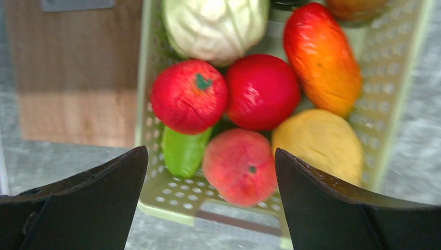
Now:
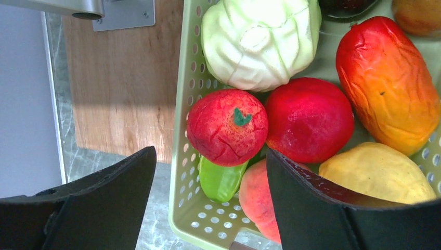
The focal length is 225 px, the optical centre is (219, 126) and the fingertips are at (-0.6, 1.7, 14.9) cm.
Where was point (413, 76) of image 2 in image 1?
[341, 51]
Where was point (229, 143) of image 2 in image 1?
[192, 105]
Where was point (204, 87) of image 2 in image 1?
[165, 64]
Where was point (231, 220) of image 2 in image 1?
[195, 194]
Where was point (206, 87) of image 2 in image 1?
[167, 64]
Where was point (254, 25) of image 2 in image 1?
out of view
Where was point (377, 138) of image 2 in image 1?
[317, 104]
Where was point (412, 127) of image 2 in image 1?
[344, 93]
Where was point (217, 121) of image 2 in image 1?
[180, 84]
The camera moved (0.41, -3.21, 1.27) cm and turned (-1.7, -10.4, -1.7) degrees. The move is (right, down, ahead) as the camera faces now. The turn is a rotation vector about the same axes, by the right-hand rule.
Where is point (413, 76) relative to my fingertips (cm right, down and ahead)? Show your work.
In image 1: (341, 51)
Lens distortion: small
Without the rotation = (341, 51) rotated by (1.7, 10.4, 1.7) degrees = (405, 38)
Shift in y = 38 - 76 = -38 px
Pixels from centre = 38 - 126 = -88 px
Depth = (focal length * move down - pixels from centre * move ahead) / shift = (225 * (-3.21) - (-88) * 1.27) / (-38) = (-722.25 - (-111.76)) / (-38) = -610.49 / (-38) = 16.1 cm
Right of the camera = (x - centre x) * depth / focal length = (413 - 219) * 16.1 / 225 = 13.9 cm
Down from the camera = (y - centre y) * depth / focal length = (76 - 126) * 16.1 / 225 = -3.6 cm
From the fingertips = (right, down, depth) - fingertips = (13.9, -3.6, 16.1) - (-0.6, 1.7, 14.9) = (14.5, -5.3, 1.2) cm
Between the fingers? no
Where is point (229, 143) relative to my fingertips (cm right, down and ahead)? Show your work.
In image 1: (192, 105)
Lens distortion: small
Without the rotation = (192, 105) rotated by (1.7, 10.4, 1.7) degrees = (234, 98)
Shift in y = 98 - 143 = -45 px
Pixels from centre = 98 - 126 = -28 px
Depth = (focal length * move down - pixels from centre * move ahead) / shift = (225 * (-3.21) - (-28) * 1.27) / (-45) = (-722.25 - (-35.56)) / (-45) = -686.69 / (-45) = 15.3 cm
Right of the camera = (x - centre x) * depth / focal length = (229 - 219) * 15.3 / 225 = 0.7 cm
Down from the camera = (y - centre y) * depth / focal length = (143 - 126) * 15.3 / 225 = 1.2 cm
From the fingertips = (right, down, depth) - fingertips = (0.7, 1.2, 15.3) - (-0.6, 1.7, 14.9) = (1.3, -0.5, 0.4) cm
Between the fingers? maybe
